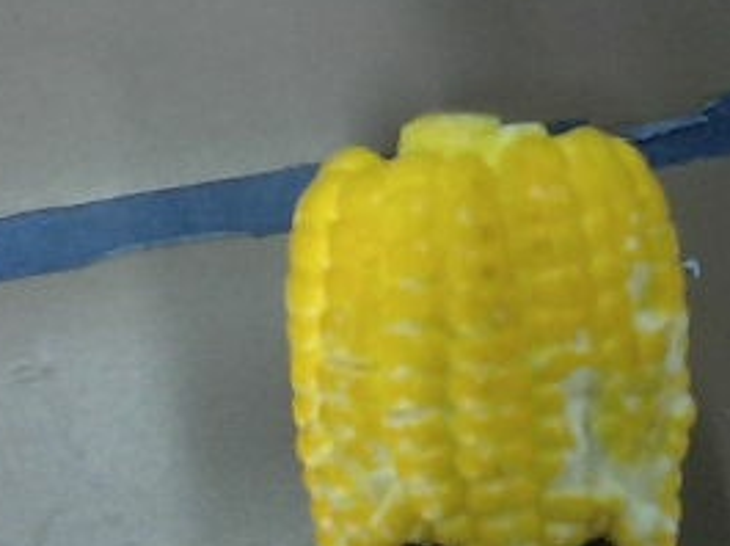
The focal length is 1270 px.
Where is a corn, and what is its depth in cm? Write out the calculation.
Pixel: (488, 293)
Edge pixels: (305, 482), (682, 455)
Size in pixels = √((682 - 305)² + (482 - 455)²) = 378 px
Real size ≈ 5.0 cm
Distance from the camera = focal length · real size / size in pixels = 1270 · 5.0 / 378 = 16.8 cm
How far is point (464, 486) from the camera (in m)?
0.16
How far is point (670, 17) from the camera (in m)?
0.22
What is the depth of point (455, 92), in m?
0.22
